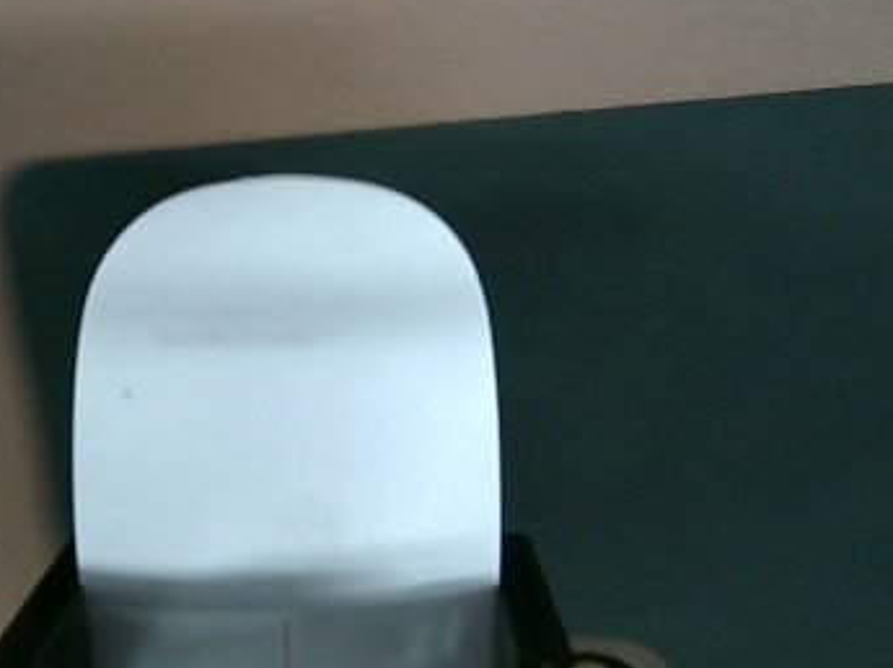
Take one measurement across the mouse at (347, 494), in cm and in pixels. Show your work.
True span ≈ 6.1 cm
Opposite edges: (73, 494), (500, 494)
Span in pixels = 500 - 73 = 427 px
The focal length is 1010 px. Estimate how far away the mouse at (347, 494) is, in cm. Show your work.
Depth = focal length × true span / span in pixels = 1010 × 6.1 / 427 = 14.4 cm
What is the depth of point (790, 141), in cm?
20.9
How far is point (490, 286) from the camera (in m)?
0.213
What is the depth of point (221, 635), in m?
0.142
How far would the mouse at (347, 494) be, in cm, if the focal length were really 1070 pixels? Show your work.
Depth = focal length × true span / span in pixels = 1070 × 6.1 / 427 = 15.3 cm
